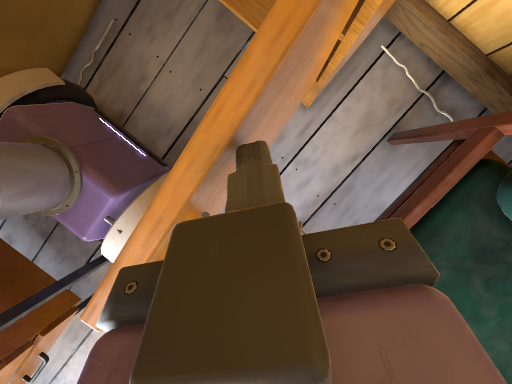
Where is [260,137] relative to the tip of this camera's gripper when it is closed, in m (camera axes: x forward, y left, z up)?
(0.085, -0.005, 0.035)

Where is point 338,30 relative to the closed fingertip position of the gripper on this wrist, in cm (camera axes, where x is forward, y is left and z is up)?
(10.7, -9.4, 16.1)

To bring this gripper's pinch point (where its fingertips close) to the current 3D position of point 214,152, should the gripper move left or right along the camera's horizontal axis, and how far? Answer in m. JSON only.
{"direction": "left", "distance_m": 0.021}

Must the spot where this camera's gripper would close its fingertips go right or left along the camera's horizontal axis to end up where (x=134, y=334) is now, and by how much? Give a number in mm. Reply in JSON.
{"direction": "left", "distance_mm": 32}

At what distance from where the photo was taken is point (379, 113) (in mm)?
840

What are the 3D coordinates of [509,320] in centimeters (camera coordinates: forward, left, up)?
(43.4, -47.2, -23.9)

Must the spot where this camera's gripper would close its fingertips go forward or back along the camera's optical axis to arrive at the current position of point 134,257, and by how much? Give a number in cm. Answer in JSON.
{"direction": "back", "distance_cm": 2.8}

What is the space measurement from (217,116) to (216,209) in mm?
221

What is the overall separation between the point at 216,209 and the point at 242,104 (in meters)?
0.226

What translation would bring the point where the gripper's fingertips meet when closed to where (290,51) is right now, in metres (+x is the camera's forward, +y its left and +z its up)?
(-0.043, -0.017, 0.047)

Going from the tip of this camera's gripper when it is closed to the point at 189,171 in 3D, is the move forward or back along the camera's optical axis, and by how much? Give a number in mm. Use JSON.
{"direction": "back", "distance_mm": 38}

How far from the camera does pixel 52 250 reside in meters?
1.036

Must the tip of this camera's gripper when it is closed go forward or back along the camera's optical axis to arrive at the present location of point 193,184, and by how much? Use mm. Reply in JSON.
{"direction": "back", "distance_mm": 37}

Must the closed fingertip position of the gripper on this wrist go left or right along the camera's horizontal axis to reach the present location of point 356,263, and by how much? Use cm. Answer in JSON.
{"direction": "right", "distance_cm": 2.7}

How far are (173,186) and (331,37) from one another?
0.235 m

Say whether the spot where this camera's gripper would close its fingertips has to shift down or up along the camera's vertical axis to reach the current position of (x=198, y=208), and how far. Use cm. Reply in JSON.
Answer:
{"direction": "down", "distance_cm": 3.3}

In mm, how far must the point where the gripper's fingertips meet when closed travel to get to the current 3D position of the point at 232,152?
17

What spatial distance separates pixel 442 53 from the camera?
717 mm

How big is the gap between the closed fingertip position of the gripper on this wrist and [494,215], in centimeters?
51.2

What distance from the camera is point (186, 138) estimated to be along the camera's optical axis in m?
0.910
